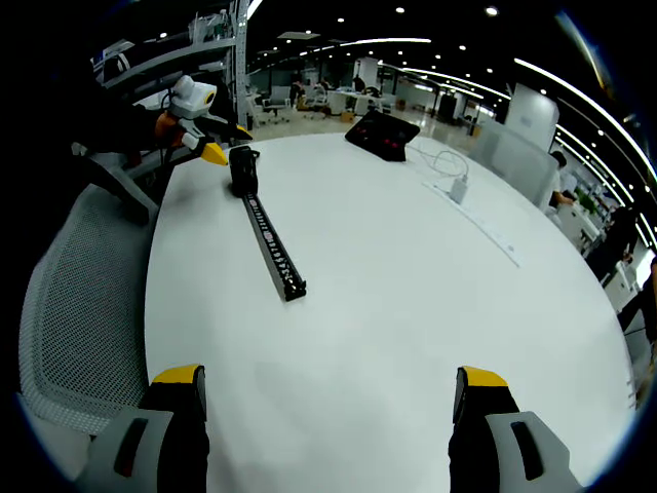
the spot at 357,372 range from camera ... 18.6 centimetres
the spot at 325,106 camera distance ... 371.0 centimetres
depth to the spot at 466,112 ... 363.1 centimetres
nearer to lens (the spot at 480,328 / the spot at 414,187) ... The spot at 480,328
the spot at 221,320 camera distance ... 20.7 centimetres
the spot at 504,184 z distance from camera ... 60.6 centimetres
